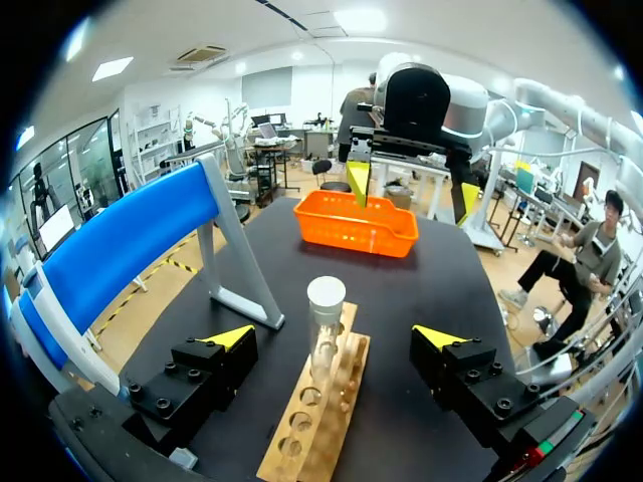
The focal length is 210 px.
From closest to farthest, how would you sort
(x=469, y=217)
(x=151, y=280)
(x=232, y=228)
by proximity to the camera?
(x=232, y=228) < (x=151, y=280) < (x=469, y=217)

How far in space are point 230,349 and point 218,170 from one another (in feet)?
0.700

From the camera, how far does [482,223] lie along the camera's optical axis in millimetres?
2001

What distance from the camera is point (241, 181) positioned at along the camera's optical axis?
239.9 centimetres

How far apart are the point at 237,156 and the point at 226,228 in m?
2.703

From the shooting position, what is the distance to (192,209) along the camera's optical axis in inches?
7.45

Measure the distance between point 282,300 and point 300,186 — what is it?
287.9 centimetres

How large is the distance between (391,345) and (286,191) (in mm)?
2817

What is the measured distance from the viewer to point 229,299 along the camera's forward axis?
0.358 meters

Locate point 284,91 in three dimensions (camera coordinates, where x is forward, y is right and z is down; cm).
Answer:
(430.2, -121.7, -414.6)

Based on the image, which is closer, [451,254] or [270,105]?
[451,254]

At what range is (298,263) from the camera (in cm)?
47.1

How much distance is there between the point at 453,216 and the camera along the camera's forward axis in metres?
2.326

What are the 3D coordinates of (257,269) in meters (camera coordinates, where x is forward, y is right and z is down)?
(0.283, -0.102, 0.025)

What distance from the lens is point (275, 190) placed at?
2.829 m

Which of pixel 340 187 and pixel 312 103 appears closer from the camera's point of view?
pixel 340 187

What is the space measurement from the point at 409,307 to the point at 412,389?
163 millimetres

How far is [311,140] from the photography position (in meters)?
3.532

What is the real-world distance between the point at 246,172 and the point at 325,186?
1.361m

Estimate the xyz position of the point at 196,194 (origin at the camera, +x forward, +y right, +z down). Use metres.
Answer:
(0.192, -0.146, -0.062)

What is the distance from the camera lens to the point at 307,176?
11.297 feet

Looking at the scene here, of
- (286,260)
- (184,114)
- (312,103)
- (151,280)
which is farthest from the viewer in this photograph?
(312,103)

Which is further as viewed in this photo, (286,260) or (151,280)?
(151,280)
